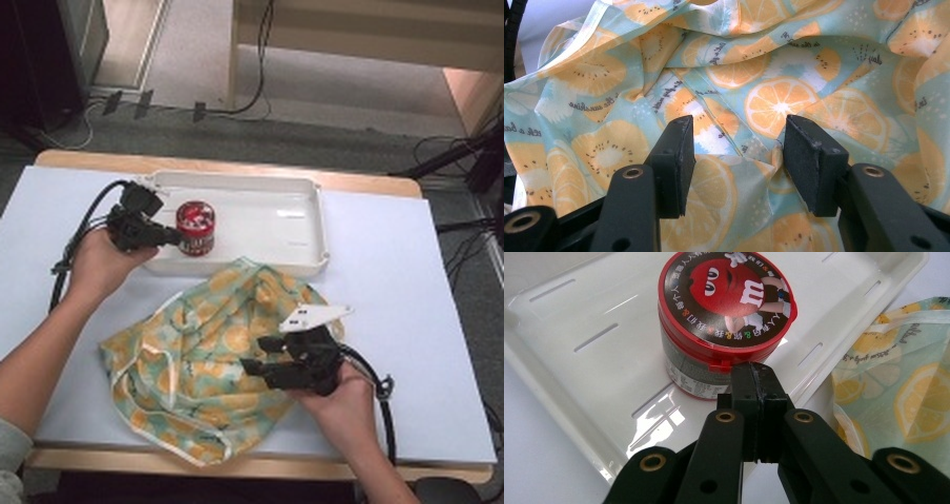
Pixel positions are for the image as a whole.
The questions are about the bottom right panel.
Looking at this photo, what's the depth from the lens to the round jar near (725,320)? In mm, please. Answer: 108 mm
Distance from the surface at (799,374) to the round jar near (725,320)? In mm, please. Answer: 97 mm
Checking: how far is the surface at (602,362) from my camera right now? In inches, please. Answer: 6.3 in
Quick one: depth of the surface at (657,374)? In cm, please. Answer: 16.3 cm
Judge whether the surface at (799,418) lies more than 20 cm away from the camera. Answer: no
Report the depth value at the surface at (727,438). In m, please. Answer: 0.065 m
